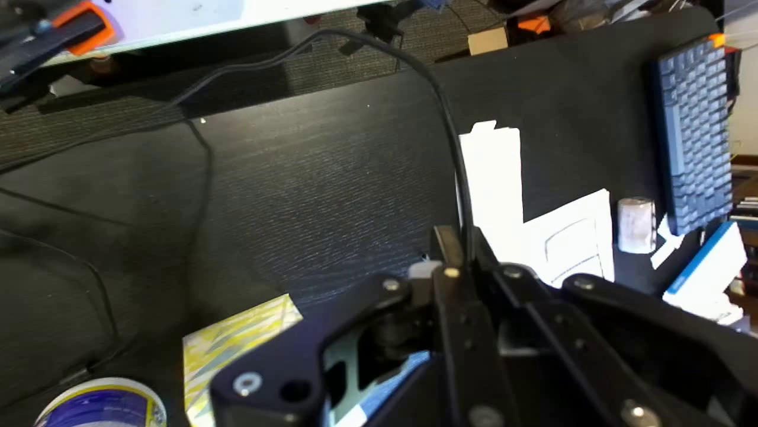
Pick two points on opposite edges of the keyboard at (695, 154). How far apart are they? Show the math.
Actual size ≈ 31.7 cm
Endpoints: (686, 44), (701, 226)
Apparent size = √((701 - 686)² + (226 - 44)²) = 183 px
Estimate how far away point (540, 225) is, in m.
0.623
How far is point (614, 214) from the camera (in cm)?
70.0
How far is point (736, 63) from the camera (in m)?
1.842
